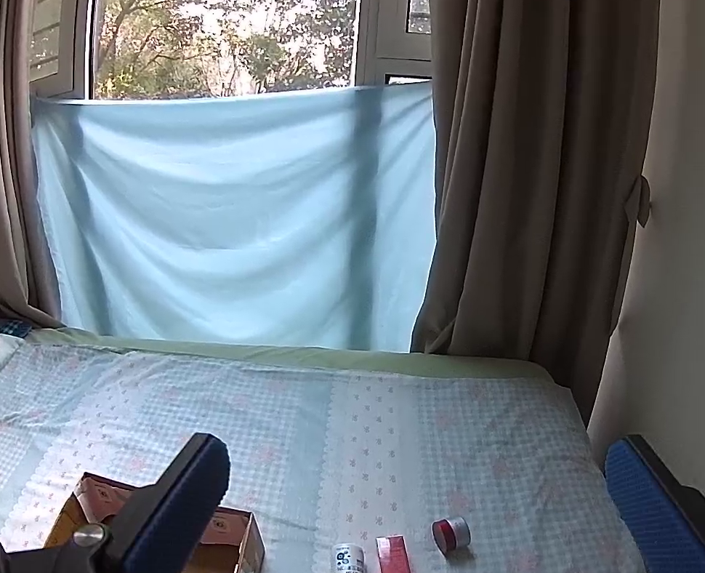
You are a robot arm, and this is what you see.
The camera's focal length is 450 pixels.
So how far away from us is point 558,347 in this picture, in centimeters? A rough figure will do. 104 centimeters
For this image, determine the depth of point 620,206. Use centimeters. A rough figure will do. 83 centimeters
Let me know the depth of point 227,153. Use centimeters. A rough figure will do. 112 centimeters
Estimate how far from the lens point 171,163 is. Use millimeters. 1146 millimeters
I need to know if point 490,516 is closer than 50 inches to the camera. yes
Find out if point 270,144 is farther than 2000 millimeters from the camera no
